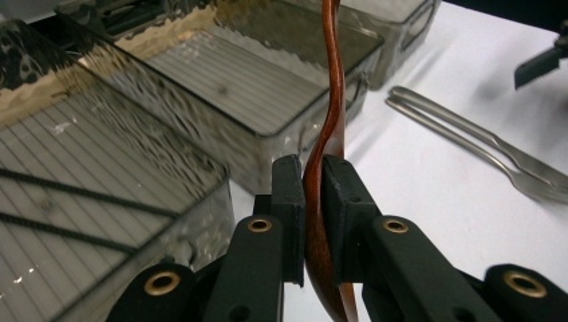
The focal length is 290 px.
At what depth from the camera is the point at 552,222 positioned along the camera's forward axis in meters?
0.23

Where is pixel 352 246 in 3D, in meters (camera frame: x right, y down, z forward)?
(0.019, 0.023, 0.078)

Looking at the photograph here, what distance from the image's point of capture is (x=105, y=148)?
0.838 ft

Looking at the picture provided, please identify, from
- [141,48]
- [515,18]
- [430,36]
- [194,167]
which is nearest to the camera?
[194,167]

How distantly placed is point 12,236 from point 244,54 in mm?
277

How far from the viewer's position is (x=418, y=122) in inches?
11.37

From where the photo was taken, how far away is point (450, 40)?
0.38 metres

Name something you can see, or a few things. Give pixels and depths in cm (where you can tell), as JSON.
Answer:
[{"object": "bins", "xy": [221, 114], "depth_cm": 18.0}, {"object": "brown spoon", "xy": [332, 101]}]

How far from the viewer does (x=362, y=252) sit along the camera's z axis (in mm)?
77

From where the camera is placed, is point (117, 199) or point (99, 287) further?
point (117, 199)

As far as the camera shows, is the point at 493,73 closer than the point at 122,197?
No

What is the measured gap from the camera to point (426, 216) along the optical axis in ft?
0.74

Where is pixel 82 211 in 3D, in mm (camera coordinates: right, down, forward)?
(-152, 38, 217)

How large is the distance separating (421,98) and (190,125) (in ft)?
0.76

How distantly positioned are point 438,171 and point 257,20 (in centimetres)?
24.2

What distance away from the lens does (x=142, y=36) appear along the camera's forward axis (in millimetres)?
337

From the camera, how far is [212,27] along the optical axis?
1.260ft

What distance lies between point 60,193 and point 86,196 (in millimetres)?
21
